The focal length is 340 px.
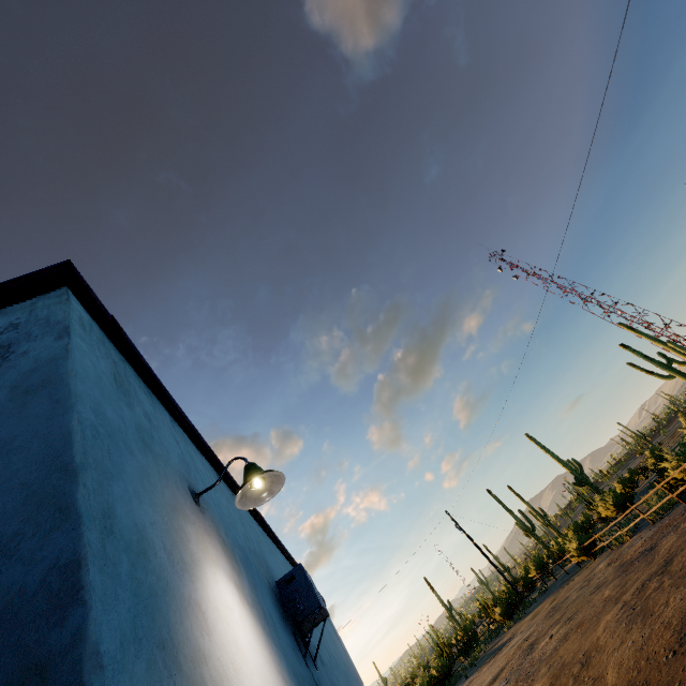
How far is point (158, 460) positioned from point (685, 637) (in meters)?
7.09

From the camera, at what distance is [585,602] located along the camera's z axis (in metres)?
11.4

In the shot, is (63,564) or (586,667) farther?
(586,667)

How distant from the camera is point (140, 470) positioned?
212cm

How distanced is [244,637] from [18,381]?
85.5 inches

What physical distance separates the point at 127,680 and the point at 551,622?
722 inches

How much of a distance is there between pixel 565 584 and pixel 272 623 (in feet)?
86.3

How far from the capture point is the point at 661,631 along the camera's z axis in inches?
205

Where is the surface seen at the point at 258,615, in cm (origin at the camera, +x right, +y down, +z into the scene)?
(-73, 237, 298)

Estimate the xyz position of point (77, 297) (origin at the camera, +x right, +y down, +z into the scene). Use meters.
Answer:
(-2.11, -0.36, 2.73)

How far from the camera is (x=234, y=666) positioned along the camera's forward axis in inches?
75.6

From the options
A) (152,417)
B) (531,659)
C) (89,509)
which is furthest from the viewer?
(531,659)

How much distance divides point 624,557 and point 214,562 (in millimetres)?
16876

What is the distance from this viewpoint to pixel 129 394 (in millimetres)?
2729

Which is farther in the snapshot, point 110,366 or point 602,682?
point 602,682

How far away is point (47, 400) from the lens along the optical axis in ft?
5.86

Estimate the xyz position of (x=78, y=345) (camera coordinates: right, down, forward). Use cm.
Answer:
(-171, 2, 222)

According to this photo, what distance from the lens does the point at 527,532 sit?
120 feet

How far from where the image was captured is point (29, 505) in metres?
1.38

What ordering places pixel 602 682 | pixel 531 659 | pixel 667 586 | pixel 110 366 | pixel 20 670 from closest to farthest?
pixel 20 670 → pixel 110 366 → pixel 602 682 → pixel 667 586 → pixel 531 659

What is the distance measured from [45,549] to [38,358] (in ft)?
4.16

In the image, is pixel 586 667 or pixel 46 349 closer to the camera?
pixel 46 349

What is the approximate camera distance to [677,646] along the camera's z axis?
4605 millimetres
